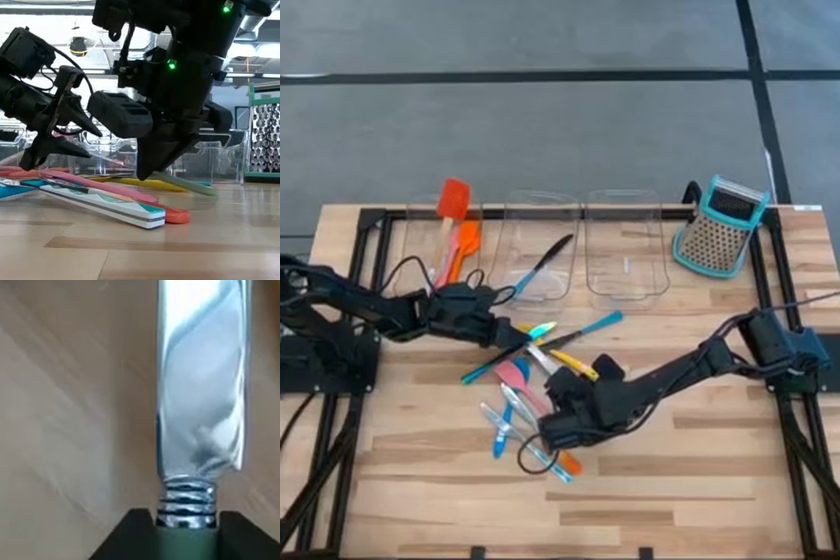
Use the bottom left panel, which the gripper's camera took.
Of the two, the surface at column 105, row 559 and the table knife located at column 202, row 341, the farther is the table knife located at column 202, row 341.
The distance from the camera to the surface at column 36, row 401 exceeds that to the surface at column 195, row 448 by 0.032 metres.
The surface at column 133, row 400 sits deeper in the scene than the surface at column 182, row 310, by 0.031 metres.
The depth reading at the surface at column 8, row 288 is 0.140 metres.
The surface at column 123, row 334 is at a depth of 0.142 metres.
